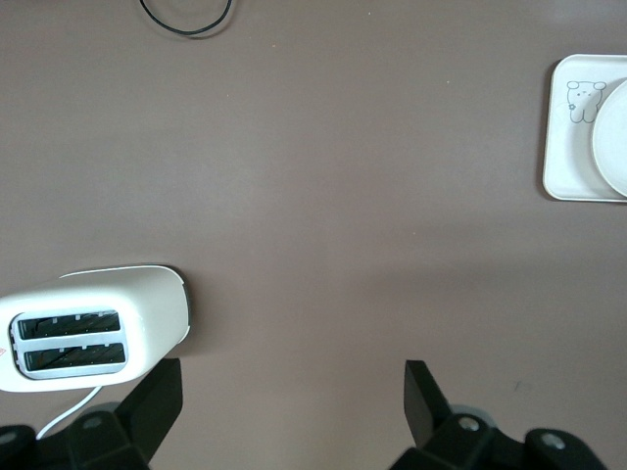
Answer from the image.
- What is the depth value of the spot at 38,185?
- ~23.8 inches
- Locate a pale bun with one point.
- No pale bun in view, so I can't say.
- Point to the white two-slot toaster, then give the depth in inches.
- 88,328, 18.3 inches
